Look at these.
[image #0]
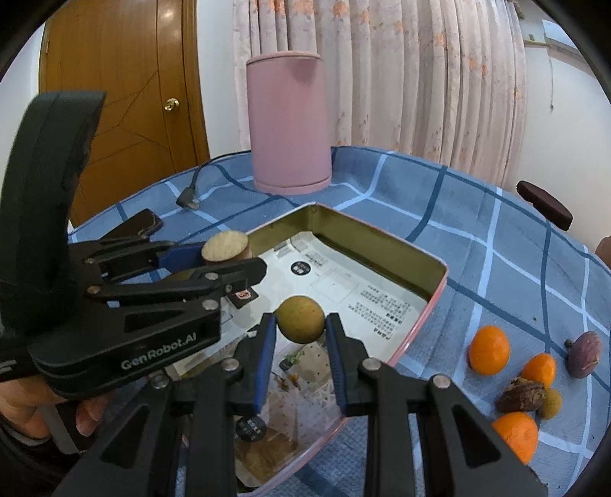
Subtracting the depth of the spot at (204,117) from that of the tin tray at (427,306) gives -697 millimeters.
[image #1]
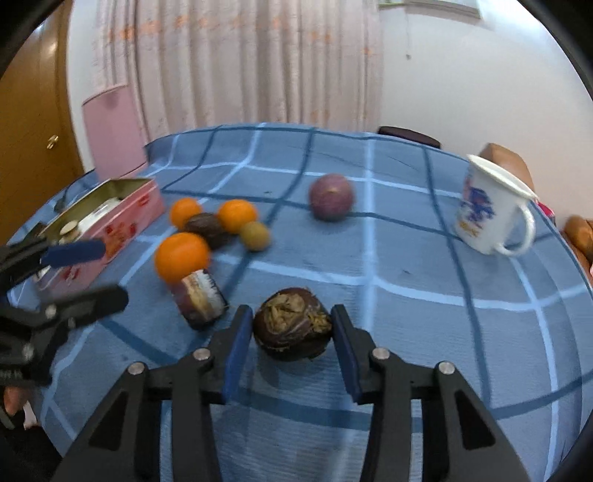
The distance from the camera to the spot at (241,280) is 180 millimeters.
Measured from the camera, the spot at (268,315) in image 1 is 113 millimeters away.
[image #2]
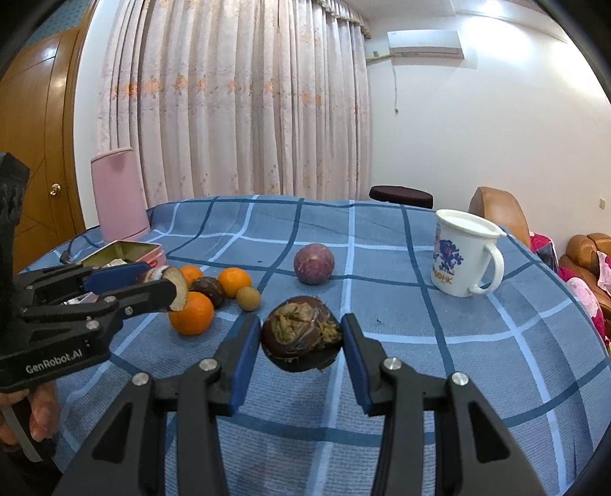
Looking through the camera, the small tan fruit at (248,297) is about 240 millimeters away.
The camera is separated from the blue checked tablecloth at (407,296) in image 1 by 161 millimeters.
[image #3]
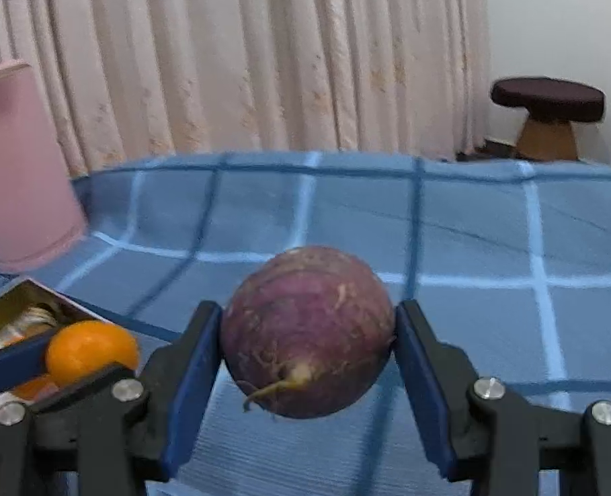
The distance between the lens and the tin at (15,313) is 290 millimeters.
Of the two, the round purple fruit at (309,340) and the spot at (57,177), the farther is the spot at (57,177).
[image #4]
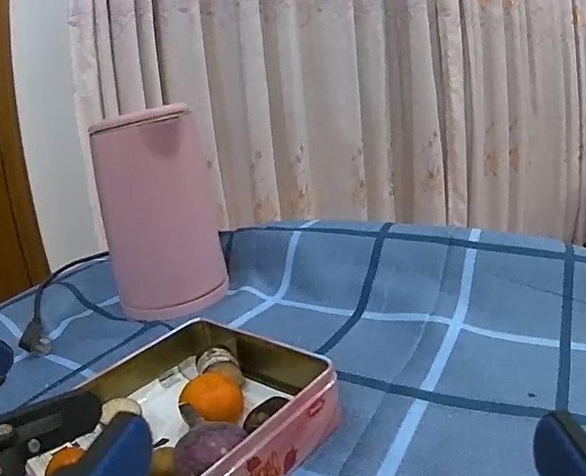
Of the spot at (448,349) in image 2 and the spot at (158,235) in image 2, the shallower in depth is the spot at (448,349) in image 2.
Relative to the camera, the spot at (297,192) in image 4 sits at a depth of 1328 millimeters.
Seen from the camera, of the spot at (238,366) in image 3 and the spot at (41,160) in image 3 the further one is the spot at (41,160) in image 3.
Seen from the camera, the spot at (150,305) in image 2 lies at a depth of 119 millimeters.
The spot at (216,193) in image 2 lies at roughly 1312 millimeters from the camera.
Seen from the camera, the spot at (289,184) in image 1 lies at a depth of 312 millimeters.
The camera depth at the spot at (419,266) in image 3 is 327 millimeters.
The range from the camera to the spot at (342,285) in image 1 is 171 millimeters.
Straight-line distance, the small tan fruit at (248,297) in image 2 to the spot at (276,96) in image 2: 1555 millimeters.
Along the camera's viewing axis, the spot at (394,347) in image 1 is 130 millimeters out.
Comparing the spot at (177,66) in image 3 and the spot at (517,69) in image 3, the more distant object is the spot at (517,69) in image 3.
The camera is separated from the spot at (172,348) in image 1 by 131 millimeters.
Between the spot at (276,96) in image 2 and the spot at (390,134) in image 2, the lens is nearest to the spot at (276,96) in image 2.
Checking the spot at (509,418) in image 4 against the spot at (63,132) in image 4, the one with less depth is the spot at (509,418) in image 4.
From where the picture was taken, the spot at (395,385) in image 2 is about 65 millimeters away.
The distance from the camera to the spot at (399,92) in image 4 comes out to 1449 millimeters.
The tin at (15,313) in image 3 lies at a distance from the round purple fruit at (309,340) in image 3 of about 319 millimeters.
